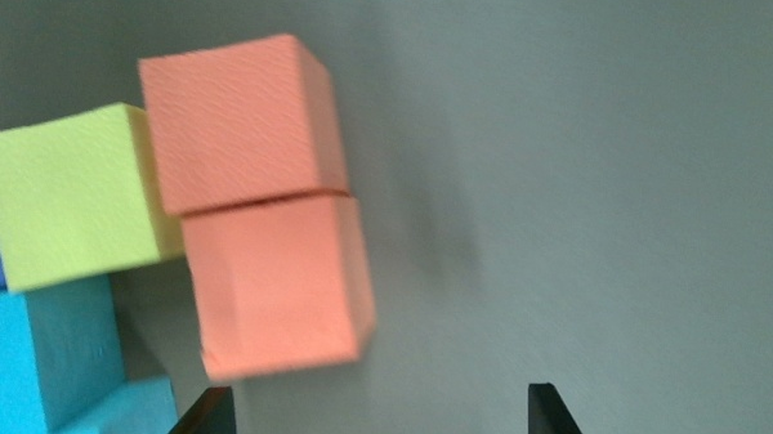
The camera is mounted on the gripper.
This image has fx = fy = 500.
How far is the orange block at 241,115 beyond where the jaws currently end, along the gripper axis? Spell it out.
Answer:
three centimetres
How far should I advance the hand so its fingertips are level with the yellow block at 81,214? Spell it out.
Answer:
three centimetres
Estimate how much forward motion is left before the fingertips draw level with the light blue block at 61,359. Spell it out.
Answer:
four centimetres
The yellow block at 81,214 is on the left or the right of the end effector?
Answer:
left
The orange block at 241,115 sideways from the fingers: how far? Spell it out.
Answer:
five centimetres to the left
